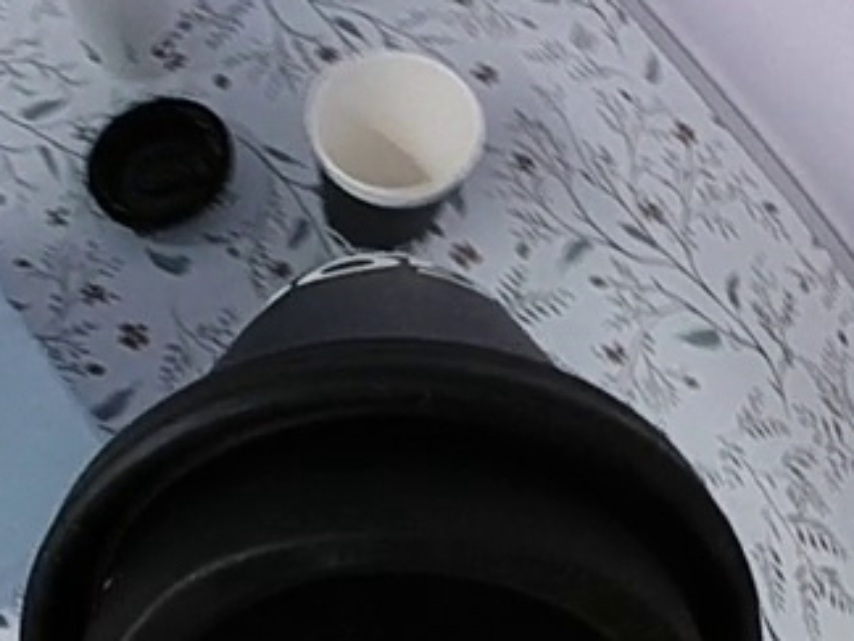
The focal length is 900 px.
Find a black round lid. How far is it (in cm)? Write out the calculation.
Pixel: (159, 167)
Edge pixels: (98, 205), (223, 121)
Size in pixels = √((223 − 98)² + (205 − 121)²) = 151 px
Actual size ≈ 9.0 cm
Distance = focal length × actual size / size in pixels = 900 × 9.0 / 151 = 53.6 cm
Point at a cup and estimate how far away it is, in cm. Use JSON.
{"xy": [125, 11], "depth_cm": 49.8}
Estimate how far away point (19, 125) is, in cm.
54.4
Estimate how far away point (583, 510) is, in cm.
8.5
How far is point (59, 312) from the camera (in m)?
0.49
